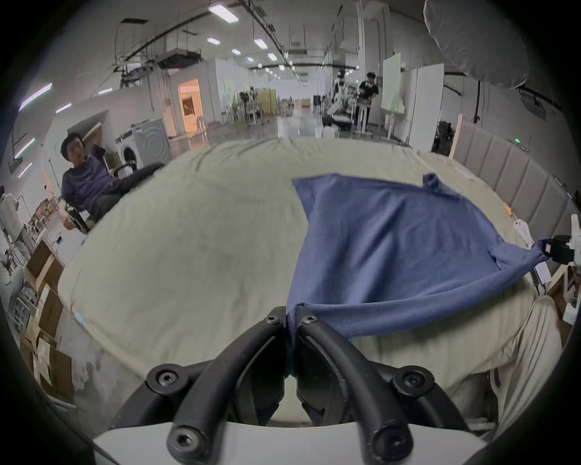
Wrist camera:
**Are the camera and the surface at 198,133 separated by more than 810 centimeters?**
No.

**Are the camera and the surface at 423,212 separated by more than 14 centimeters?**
Yes.

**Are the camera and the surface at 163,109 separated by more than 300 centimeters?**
Yes.

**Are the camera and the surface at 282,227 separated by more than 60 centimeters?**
No.

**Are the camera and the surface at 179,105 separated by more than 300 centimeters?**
Yes.

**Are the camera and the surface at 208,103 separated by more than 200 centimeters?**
Yes.

